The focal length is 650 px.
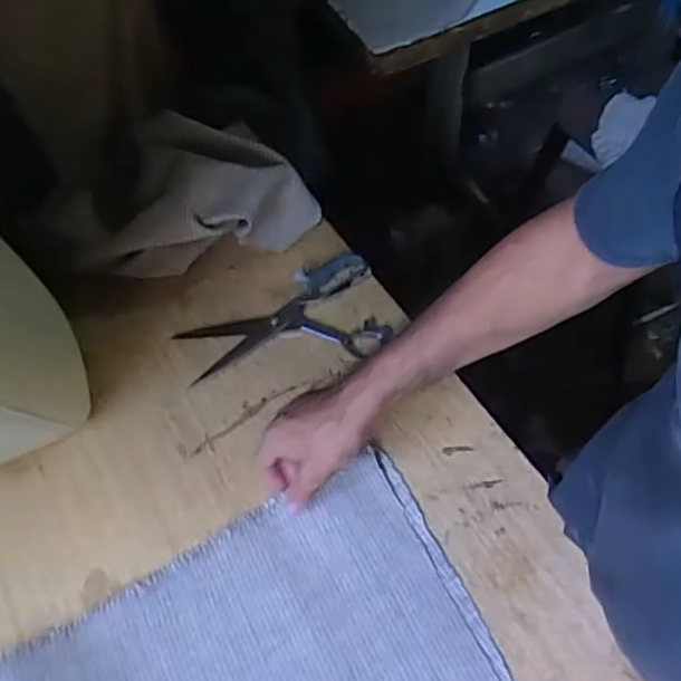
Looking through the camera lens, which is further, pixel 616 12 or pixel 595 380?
pixel 616 12

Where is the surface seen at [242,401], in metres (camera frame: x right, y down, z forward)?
(-0.105, 0.066, 0.704)

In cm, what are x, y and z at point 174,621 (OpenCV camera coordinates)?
(-15.0, 25.4, 59.0)

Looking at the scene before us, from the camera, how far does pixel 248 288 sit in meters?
0.783

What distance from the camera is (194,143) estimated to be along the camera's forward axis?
0.757 metres

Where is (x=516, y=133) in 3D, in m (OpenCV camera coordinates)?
(0.555, -0.654, 2.058)

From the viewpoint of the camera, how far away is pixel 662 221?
1.099 feet

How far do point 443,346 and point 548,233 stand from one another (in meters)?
0.117

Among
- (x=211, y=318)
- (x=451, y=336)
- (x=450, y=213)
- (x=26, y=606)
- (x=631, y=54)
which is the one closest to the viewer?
(x=451, y=336)

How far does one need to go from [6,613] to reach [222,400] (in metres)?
0.284

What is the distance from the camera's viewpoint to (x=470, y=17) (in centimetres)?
105.7

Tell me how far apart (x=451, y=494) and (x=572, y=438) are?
3.336 feet

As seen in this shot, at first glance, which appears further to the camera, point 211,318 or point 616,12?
point 616,12

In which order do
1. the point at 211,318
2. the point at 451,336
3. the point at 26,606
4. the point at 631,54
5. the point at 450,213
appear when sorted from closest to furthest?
the point at 451,336 → the point at 26,606 → the point at 211,318 → the point at 450,213 → the point at 631,54

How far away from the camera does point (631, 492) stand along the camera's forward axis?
0.422 m

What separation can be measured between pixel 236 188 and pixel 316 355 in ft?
0.650

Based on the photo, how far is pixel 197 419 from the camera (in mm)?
696

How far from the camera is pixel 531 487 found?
63.1 cm

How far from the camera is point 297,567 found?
0.609 metres

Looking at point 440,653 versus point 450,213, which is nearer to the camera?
point 440,653

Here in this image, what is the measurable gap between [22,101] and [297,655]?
0.586 metres

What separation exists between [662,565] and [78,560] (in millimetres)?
514

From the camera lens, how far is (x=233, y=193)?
0.691m
